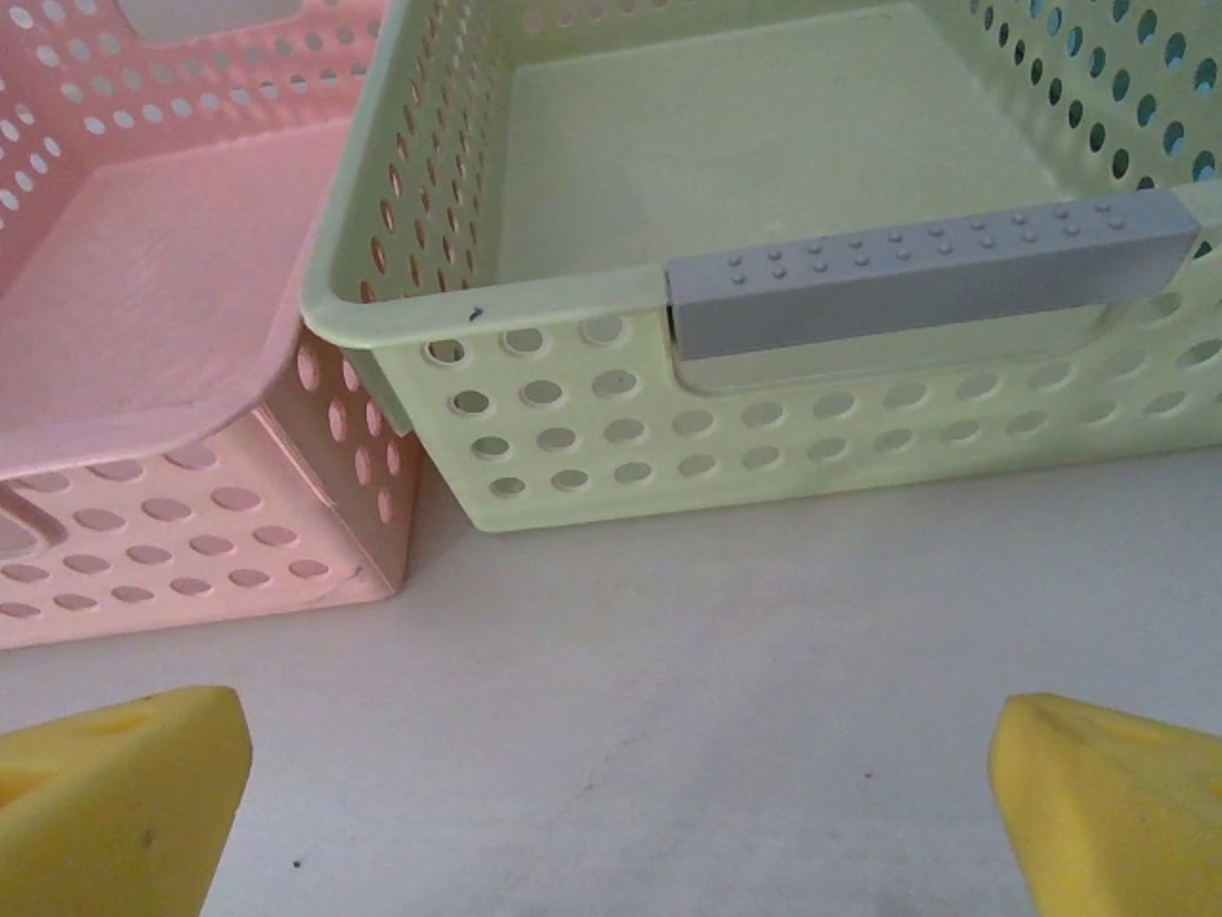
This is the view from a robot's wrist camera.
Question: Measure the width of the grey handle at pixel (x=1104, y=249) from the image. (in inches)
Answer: About 0.7 inches.

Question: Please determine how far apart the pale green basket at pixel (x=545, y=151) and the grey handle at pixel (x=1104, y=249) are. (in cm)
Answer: About 23.3 centimetres.

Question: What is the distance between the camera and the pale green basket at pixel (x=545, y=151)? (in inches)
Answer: About 11.9 inches.

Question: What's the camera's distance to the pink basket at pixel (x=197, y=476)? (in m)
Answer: About 0.139 metres.

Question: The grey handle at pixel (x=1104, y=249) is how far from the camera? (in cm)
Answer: About 11.5 centimetres.

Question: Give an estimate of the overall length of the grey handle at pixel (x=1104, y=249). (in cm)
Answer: About 8.1 centimetres.

